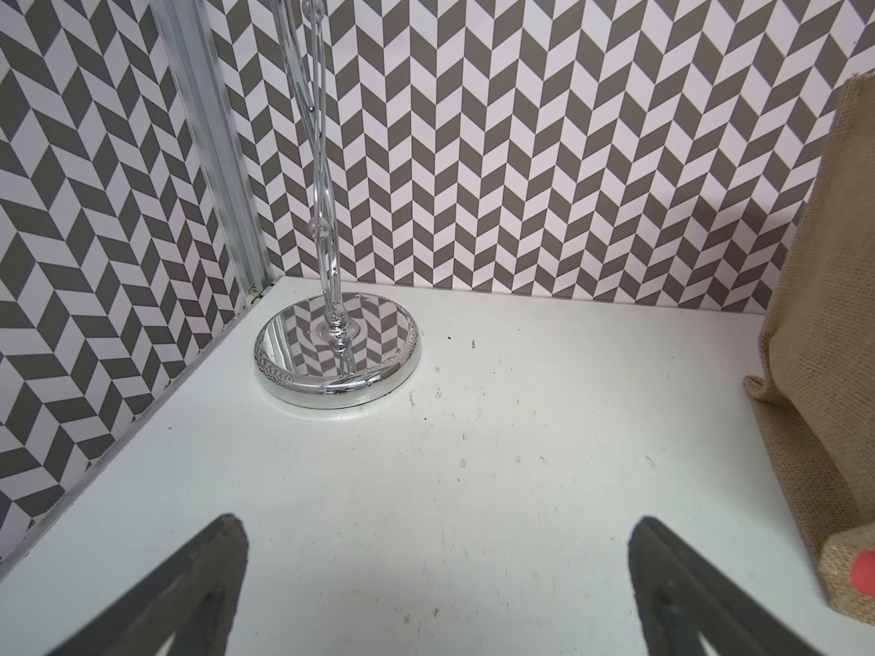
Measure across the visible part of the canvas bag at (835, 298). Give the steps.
Actual size ≈ 27.2 cm
Endpoints: (835, 119), (835, 609)
Apparent size = 609 - 119 = 490 px
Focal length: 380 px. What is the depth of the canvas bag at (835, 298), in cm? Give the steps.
Depth = focal length * actual size / apparent size = 380 * 27.2 / 490 = 21.1 cm
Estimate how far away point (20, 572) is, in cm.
22.5
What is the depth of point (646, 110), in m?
0.37
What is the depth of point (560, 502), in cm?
25.7
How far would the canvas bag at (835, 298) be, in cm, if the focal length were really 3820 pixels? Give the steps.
Depth = focal length * actual size / apparent size = 3820 * 27.2 / 490 = 212.0 cm
